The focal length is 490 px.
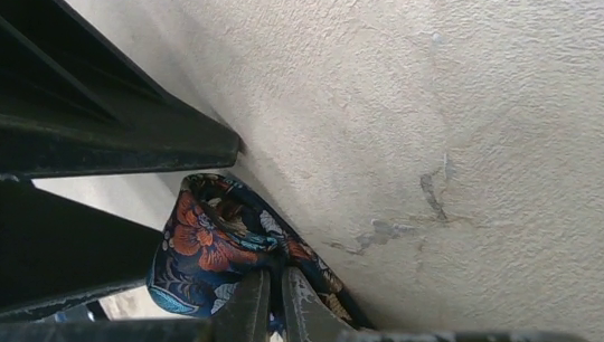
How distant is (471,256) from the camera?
11.2 cm

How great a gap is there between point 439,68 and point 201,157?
0.074 metres

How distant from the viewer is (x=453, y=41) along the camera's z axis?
0.100m

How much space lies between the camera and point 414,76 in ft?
0.357

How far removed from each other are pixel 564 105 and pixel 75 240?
15.6 cm

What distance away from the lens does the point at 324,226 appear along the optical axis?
0.473ft

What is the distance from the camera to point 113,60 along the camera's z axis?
14.7cm

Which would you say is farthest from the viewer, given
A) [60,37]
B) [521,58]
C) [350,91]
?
[60,37]

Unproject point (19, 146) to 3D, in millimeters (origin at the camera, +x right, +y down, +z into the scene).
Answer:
(-66, -6, 110)

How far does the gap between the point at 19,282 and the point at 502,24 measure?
15.4cm

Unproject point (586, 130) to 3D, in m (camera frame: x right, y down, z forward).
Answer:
(0.051, -0.007, 0.088)

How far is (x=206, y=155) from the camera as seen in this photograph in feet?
0.477

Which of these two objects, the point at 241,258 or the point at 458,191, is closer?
the point at 458,191

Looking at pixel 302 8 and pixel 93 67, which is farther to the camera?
pixel 93 67

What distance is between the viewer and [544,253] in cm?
10.0

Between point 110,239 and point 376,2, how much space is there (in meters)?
0.127

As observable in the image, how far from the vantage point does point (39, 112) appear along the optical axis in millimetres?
125

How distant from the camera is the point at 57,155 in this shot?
0.386ft

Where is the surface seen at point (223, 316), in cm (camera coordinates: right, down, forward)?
(-1.6, 2.9, 9.7)

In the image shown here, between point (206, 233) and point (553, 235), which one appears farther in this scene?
point (206, 233)

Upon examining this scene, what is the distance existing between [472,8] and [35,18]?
0.408 ft

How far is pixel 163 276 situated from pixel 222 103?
0.059 metres

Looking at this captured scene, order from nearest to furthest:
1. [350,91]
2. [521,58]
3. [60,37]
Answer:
[521,58] < [350,91] < [60,37]
